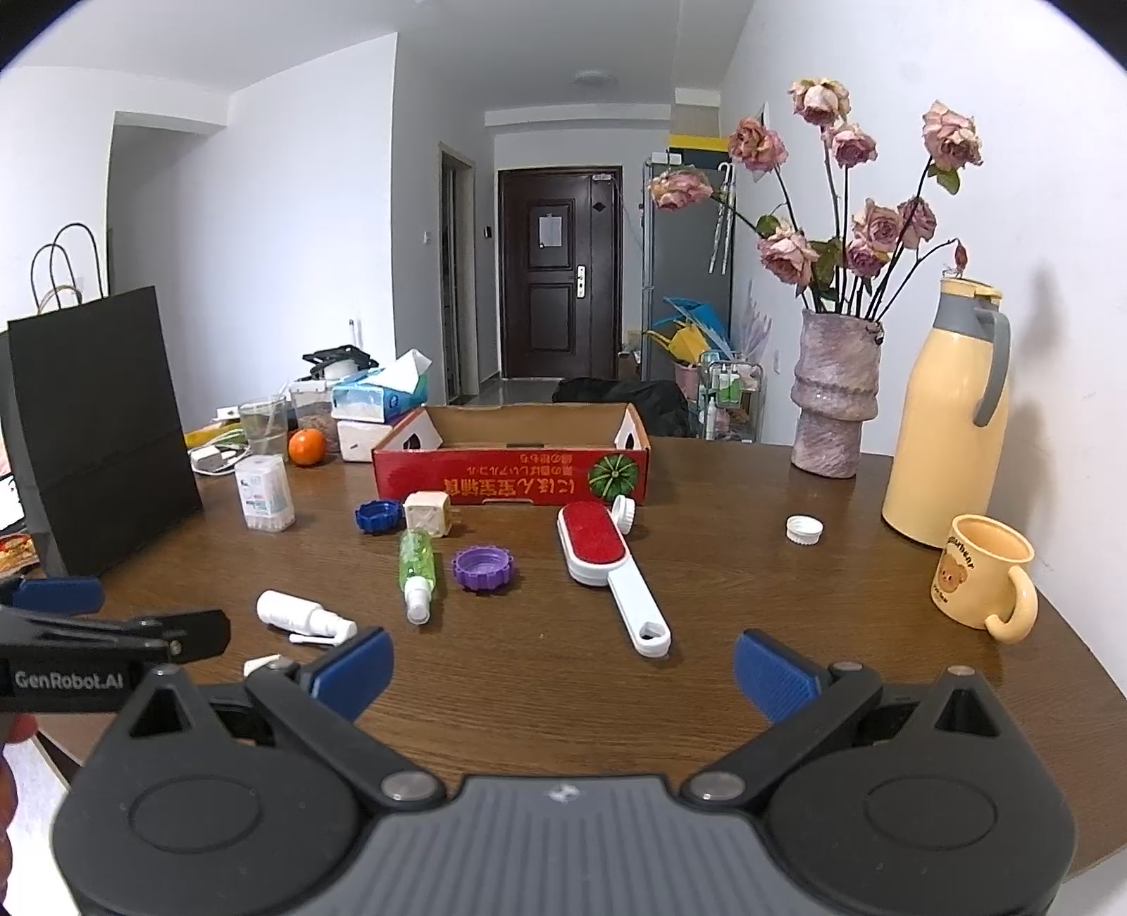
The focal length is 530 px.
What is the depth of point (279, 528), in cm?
55.5
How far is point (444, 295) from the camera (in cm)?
368.0
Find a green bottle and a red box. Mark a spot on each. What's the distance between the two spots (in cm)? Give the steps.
Green bottle: at (416, 554), depth ≈ 45.0 cm
Red box: at (514, 453), depth ≈ 58.5 cm
Difference in the image plane ≈ 12.7 cm
Depth difference = 58.5 - 45.0 = 13.5 cm
Distance = √(difference in the image plane² + depth difference²) = √(12.7² + 13.5²) = 18.5 cm
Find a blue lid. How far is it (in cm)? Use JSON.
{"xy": [377, 516], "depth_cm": 57.4}
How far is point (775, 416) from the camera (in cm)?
196.2
